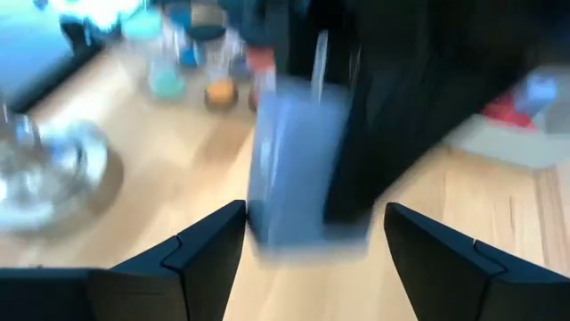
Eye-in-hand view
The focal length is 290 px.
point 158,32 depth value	33.0cm
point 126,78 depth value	42.8cm
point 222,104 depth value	39.3cm
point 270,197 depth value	9.1cm
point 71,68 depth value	42.1cm
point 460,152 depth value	34.8cm
